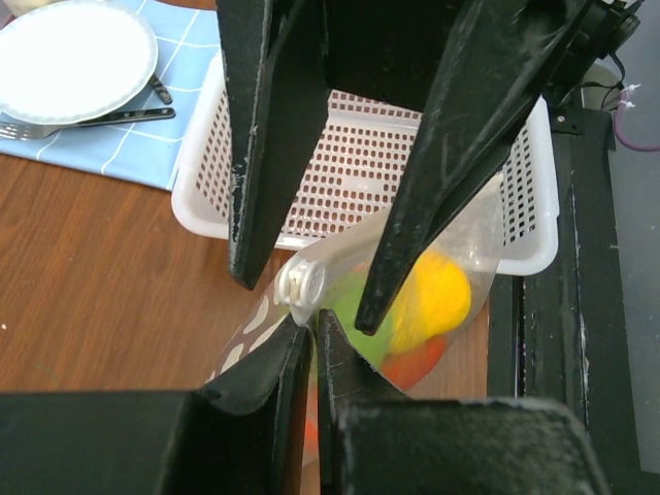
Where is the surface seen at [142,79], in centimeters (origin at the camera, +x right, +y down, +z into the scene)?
(-24.1, -21.2, 49.4)

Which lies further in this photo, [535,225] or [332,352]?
[535,225]

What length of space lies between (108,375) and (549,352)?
0.449 metres

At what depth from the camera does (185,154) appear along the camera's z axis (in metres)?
0.370

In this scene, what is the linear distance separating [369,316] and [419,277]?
17.3 cm

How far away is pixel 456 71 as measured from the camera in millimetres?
81

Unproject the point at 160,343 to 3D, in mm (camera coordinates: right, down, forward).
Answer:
(-179, 94, 405)

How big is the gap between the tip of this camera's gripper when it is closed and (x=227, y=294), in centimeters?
30.3

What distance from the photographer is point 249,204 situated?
105 millimetres

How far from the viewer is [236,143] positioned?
0.330 ft

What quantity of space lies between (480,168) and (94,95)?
1.755 ft

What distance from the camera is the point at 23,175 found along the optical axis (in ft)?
1.554

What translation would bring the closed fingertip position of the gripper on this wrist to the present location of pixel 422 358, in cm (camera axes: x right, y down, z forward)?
(6.8, 5.1, 13.3)

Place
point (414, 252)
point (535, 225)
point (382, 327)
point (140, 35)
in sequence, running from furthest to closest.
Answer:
point (140, 35), point (535, 225), point (382, 327), point (414, 252)

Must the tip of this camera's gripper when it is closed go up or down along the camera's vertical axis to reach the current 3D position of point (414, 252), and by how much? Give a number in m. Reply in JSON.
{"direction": "up", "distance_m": 0.024}

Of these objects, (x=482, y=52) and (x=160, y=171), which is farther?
(x=160, y=171)

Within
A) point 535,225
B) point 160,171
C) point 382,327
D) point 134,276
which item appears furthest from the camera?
point 160,171

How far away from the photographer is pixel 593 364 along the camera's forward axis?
414 millimetres

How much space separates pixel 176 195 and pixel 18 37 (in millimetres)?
381

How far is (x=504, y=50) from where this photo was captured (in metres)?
0.078

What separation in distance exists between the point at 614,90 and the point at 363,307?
0.651m

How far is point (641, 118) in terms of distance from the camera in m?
0.552

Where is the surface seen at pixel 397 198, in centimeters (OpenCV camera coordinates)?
(1.4, -1.2, 9.4)

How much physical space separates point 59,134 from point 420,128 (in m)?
0.555

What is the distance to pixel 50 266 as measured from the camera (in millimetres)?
432

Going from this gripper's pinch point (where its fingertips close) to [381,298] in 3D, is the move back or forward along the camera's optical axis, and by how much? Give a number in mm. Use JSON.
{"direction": "back", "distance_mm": 46}

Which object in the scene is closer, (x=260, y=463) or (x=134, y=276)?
(x=260, y=463)
